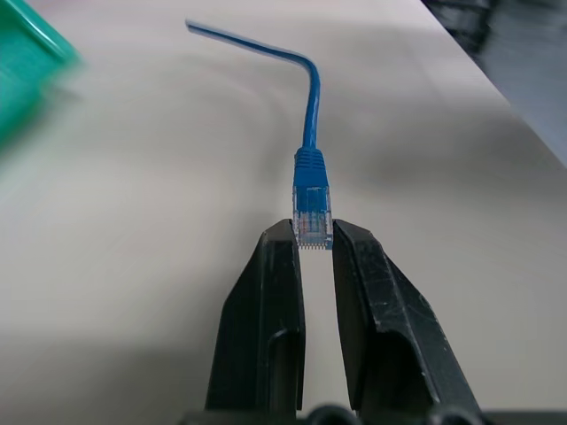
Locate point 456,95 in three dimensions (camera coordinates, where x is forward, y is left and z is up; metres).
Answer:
(0.245, -0.126, 0.086)

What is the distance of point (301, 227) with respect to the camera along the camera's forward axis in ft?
0.321

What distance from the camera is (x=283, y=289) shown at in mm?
66

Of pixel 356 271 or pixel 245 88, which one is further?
pixel 245 88

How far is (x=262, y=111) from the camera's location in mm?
206

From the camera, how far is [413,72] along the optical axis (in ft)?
0.874

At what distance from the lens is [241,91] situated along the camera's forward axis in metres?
0.221

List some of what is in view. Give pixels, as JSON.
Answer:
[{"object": "blue cable", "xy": [309, 134]}]

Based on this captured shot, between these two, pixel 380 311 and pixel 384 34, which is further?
pixel 384 34

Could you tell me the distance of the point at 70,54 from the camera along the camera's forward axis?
7.59 inches

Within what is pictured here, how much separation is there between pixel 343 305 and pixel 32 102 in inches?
8.09

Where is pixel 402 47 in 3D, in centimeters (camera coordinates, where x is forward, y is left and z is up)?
(30.2, -10.7, 14.8)

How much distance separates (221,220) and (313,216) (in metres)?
0.056

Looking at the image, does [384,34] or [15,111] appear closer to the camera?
[15,111]

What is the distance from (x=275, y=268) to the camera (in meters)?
0.071

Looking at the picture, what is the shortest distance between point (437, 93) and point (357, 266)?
22.0 centimetres

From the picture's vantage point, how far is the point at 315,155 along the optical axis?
0.388 feet

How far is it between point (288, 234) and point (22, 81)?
172mm
